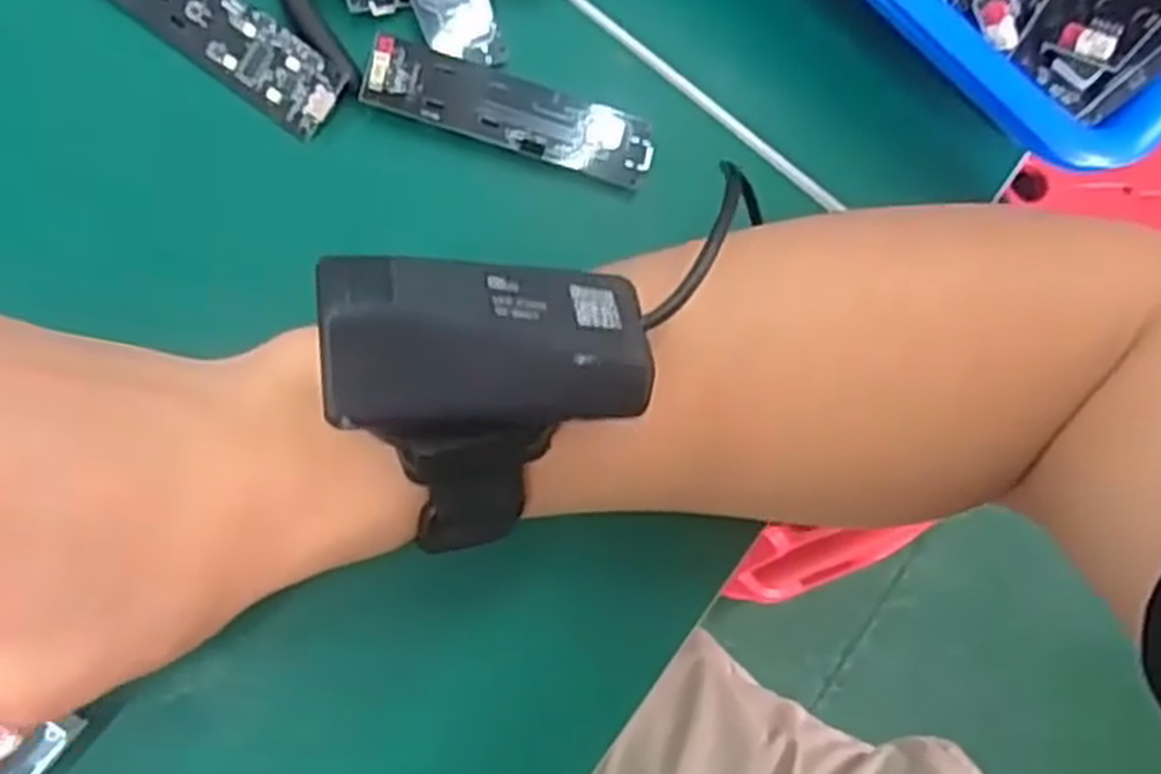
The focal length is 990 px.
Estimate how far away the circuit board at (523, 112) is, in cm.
31.1
